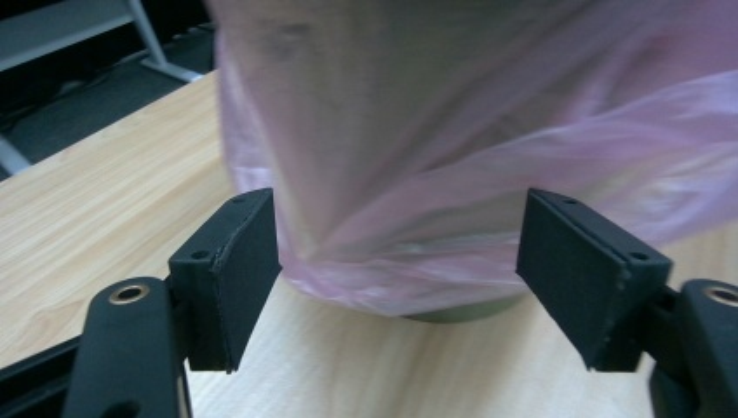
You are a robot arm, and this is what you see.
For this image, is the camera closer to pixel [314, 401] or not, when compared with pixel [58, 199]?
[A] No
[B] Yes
B
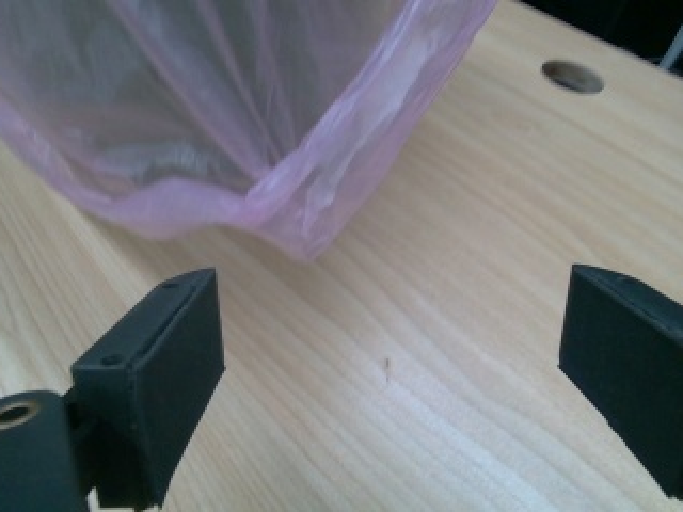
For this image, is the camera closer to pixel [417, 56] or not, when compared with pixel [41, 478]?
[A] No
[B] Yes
A
